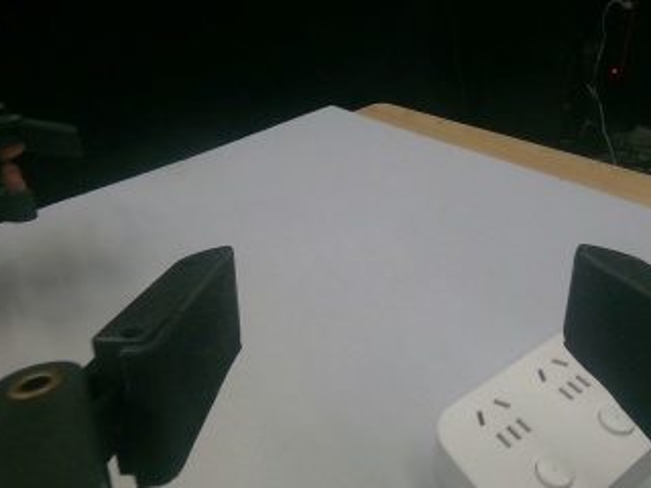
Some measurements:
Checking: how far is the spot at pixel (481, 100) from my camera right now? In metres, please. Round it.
Approximately 1.53 metres.
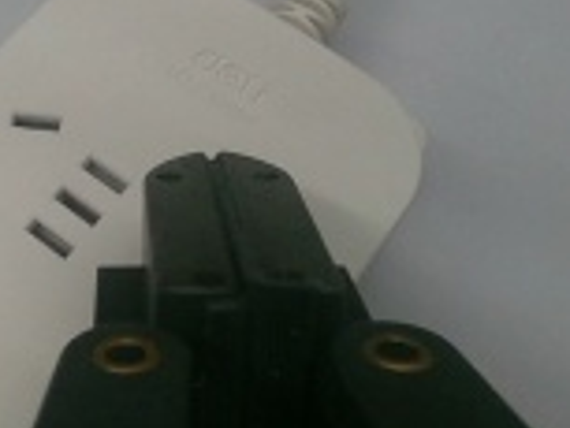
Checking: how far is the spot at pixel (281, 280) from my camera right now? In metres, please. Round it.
Approximately 0.08 metres.
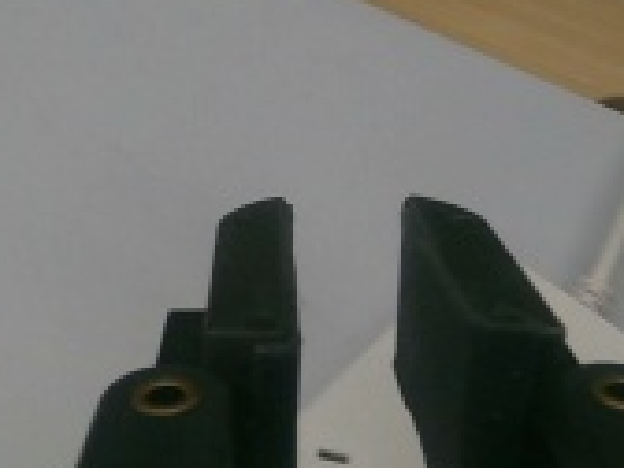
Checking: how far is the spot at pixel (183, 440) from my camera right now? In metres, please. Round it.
Approximately 0.07 metres.
